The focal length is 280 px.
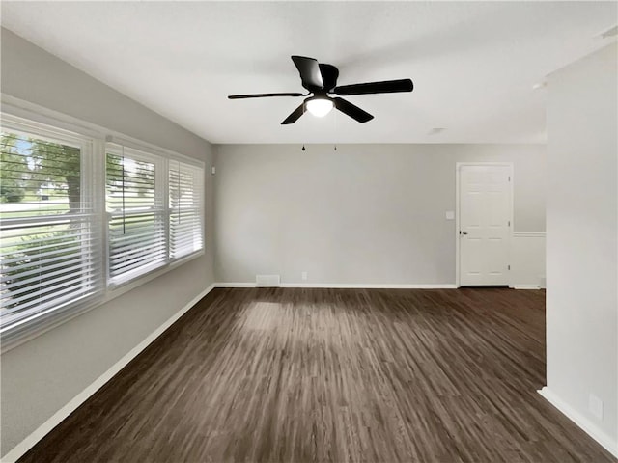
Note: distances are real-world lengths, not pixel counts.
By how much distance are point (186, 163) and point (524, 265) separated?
5.64 metres

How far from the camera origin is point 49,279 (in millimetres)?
1855

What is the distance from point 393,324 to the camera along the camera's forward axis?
3.43 metres

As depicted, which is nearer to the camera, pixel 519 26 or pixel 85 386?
pixel 519 26

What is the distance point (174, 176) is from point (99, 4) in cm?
221

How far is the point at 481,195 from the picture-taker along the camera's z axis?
4.80 m

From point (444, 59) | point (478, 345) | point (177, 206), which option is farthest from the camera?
point (177, 206)

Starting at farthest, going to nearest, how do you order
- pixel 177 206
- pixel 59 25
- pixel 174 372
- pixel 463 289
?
pixel 463 289 > pixel 177 206 > pixel 174 372 > pixel 59 25

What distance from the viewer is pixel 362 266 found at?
4.87 m

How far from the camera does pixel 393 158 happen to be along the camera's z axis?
188 inches

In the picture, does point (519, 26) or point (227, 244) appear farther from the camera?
point (227, 244)

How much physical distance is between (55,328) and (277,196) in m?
3.41

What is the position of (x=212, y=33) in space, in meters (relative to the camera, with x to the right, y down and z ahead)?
(-0.55, -1.15, 1.62)

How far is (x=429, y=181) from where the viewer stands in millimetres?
4793

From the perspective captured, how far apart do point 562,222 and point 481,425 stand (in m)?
1.50

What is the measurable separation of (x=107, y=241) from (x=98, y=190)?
0.42 metres

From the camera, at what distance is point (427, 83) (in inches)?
92.0

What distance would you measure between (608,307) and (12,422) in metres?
3.54

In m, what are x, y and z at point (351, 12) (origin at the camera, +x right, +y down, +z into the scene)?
(0.22, -1.14, 1.46)

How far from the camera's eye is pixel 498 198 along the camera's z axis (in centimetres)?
481

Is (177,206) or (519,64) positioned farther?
(177,206)

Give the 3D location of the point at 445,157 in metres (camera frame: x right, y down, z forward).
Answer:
(2.32, -1.25, 4.77)

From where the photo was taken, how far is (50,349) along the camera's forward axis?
6.05 ft
